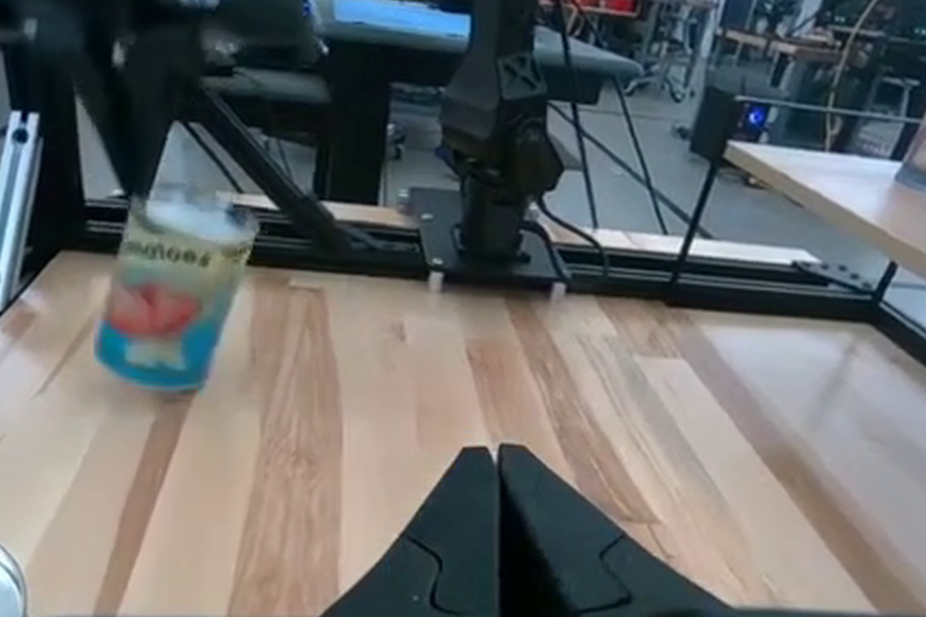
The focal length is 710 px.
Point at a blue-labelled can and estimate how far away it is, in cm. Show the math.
Pixel: (186, 238)
Endpoints: (141, 384), (200, 199)
Size in pixels = √((200 − 141)² + (384 − 199)²) = 194 px
Physical size ≈ 11.5 cm
Depth = focal length × physical size / size in pixels = 710 × 11.5 / 194 = 42.1 cm
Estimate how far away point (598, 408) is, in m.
0.48
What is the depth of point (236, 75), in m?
0.94
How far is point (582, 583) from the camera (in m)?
0.06
